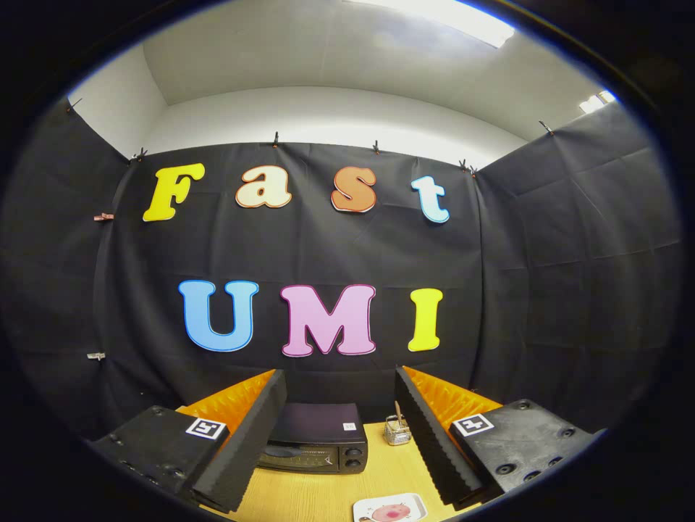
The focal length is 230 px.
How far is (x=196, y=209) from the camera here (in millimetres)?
779

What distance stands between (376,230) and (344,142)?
0.587 metres

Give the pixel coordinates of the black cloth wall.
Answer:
(559, 291)

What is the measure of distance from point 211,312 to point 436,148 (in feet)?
5.014

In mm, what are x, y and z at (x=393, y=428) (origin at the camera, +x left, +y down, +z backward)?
(-172, 697, -616)

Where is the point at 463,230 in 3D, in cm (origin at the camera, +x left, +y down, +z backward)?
(-56.4, -17.3, -102.5)

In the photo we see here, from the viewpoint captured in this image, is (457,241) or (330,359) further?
(457,241)

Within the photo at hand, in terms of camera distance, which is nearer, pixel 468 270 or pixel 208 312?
pixel 208 312

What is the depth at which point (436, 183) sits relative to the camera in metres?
1.050

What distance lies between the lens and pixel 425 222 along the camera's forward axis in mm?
982

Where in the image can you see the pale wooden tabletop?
[315,492]

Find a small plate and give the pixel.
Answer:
(363,505)

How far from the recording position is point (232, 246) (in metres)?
0.793

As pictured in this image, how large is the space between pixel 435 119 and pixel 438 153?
1.565 feet

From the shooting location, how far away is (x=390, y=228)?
0.938m

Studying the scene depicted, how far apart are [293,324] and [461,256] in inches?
31.50

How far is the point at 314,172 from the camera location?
0.922m

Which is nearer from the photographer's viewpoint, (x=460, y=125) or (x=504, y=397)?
(x=504, y=397)

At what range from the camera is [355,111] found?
3.795 ft

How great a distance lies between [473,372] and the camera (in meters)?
0.914
